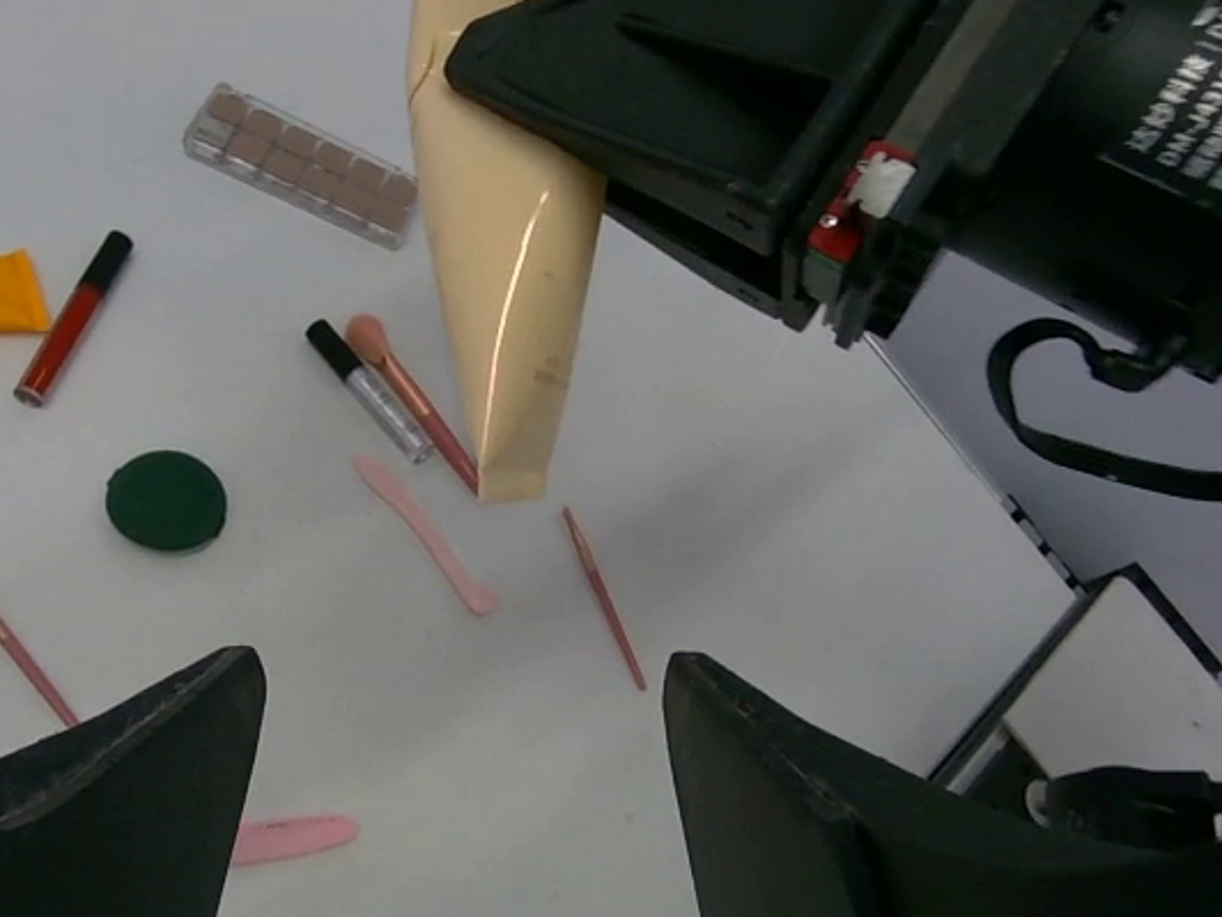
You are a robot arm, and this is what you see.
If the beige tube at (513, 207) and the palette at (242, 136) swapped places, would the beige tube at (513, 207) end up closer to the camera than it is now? no
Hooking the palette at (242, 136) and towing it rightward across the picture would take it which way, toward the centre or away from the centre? toward the centre
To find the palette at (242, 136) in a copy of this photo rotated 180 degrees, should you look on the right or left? right
